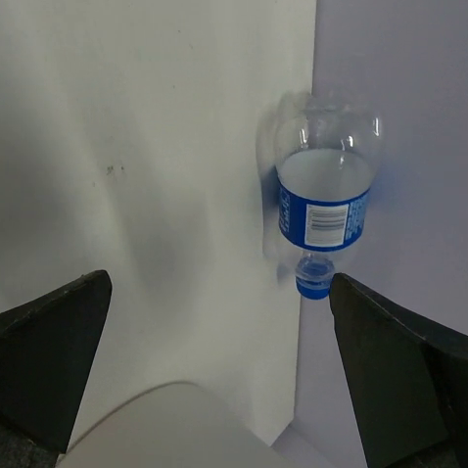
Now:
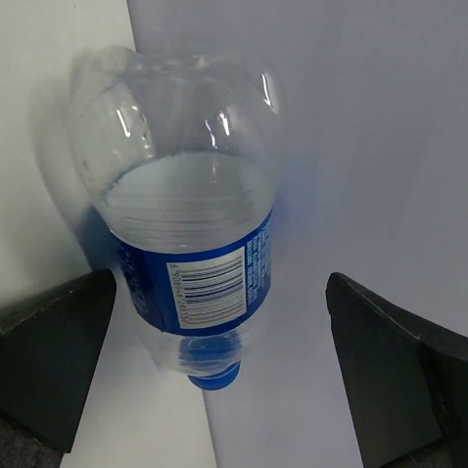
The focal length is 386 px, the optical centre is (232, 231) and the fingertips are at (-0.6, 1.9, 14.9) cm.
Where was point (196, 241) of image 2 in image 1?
[323, 195]
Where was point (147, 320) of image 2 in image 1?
[286, 237]
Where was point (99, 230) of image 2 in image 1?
[272, 181]
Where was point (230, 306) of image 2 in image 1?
[333, 237]
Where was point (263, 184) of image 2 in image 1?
[367, 172]
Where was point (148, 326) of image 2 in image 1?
[286, 242]
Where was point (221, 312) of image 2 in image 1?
[328, 239]
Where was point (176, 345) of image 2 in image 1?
[299, 254]
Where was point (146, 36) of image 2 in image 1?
[319, 81]
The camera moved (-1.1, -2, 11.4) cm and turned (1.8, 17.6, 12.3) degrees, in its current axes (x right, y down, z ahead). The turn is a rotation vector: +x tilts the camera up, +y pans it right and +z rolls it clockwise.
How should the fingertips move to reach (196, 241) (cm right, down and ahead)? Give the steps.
Match in image 1: (323, 195)
Lens distortion: small
With the camera's turn undone = (323, 195) rotated by (-1.8, -17.6, -12.3) degrees = (195, 202)
Parallax in y = 202 - 241 = -39 px
Pixels from centre = 202 - 231 = -29 px
Depth = (focal length · move down - pixels from centre · move ahead) / parallax = (386 · (-2) - (-29) · 11.4) / (-39) = (-772 - (-330.6)) / (-39) = -441.4 / (-39) = 11.3 cm
Right of the camera = (x - centre x) · depth / focal length = (196 - 232) · 11.3 / 386 = -1.1 cm
Down from the camera = (y - centre y) · depth / focal length = (241 - 231) · 11.3 / 386 = 0.3 cm
Offset = (right, down, depth) - fingertips = (-1.1, 0.3, 11.3) - (-0.6, 1.9, 14.9) = (-0.5, -1.6, -3.6) cm
Would closing now pinch that exact spot? no
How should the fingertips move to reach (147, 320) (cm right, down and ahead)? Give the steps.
Match in image 1: (286, 237)
Lens distortion: small
With the camera's turn undone = (286, 237) rotated by (-1.8, -17.6, -12.3) degrees = (169, 250)
Parallax in y = 250 - 320 = -70 px
Pixels from centre = 250 - 231 = 19 px
Depth = (focal length · move down - pixels from centre · move ahead) / parallax = (386 · (-2) - 19 · 11.4) / (-70) = (-772 - 216.6) / (-70) = -988.6 / (-70) = 14.1 cm
Right of the camera = (x - centre x) · depth / focal length = (147 - 232) · 14.1 / 386 = -3.1 cm
Down from the camera = (y - centre y) · depth / focal length = (320 - 231) · 14.1 / 386 = 3.3 cm
Offset = (right, down, depth) - fingertips = (-3.1, 3.3, 14.1) - (-0.6, 1.9, 14.9) = (-2.5, 1.4, -0.8) cm
Would closing now pinch that exact spot? maybe
